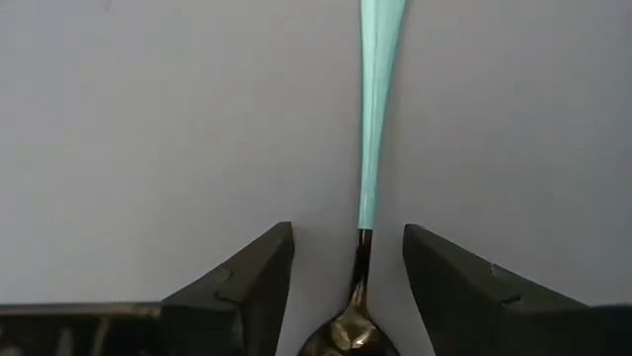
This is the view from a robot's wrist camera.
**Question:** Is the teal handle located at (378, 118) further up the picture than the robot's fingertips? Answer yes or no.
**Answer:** yes

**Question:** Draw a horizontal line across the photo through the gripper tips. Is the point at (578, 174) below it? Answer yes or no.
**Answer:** no

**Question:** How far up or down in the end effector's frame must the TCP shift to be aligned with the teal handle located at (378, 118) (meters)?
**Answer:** up by 0.039

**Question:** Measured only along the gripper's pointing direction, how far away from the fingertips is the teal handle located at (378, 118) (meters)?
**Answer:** 0.010

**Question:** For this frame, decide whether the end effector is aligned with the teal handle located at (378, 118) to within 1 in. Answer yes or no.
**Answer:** no

